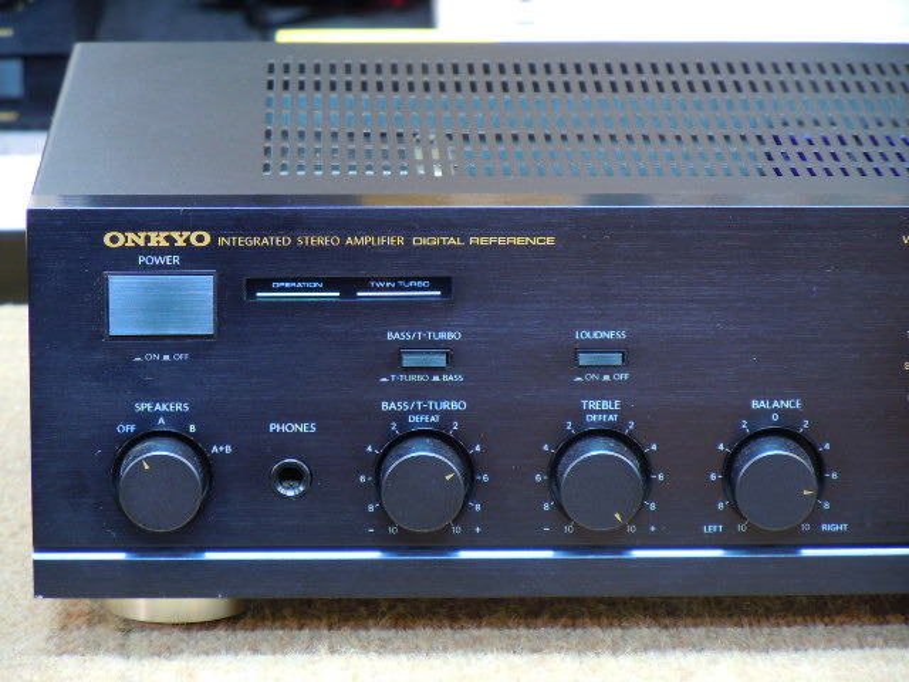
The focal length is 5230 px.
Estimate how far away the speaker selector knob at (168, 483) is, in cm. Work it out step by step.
Opposite edges: (161, 433), (161, 533)
True size ≈ 2.8 cm
Size in pixels = 533 - 433 = 100 px
Depth = focal length * true size / size in pixels = 5230 * 2.8 / 100 = 146.4 cm
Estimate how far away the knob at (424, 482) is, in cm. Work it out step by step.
Opposite edges: (423, 431), (423, 533)
True size ≈ 2.9 cm
Size in pixels = 533 - 431 = 102 px
Depth = focal length * true size / size in pixels = 5230 * 2.9 / 102 = 148.7 cm
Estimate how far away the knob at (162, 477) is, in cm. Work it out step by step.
Opposite edges: (161, 433), (161, 533)
True size ≈ 2.8 cm
Size in pixels = 533 - 433 = 100 px
Depth = focal length * true size / size in pixels = 5230 * 2.8 / 100 = 146.4 cm
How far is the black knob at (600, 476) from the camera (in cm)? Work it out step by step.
Opposite edges: (599, 432), (599, 532)
True size ≈ 2.8 cm
Size in pixels = 532 - 432 = 100 px
Depth = focal length * true size / size in pixels = 5230 * 2.8 / 100 = 146.4 cm
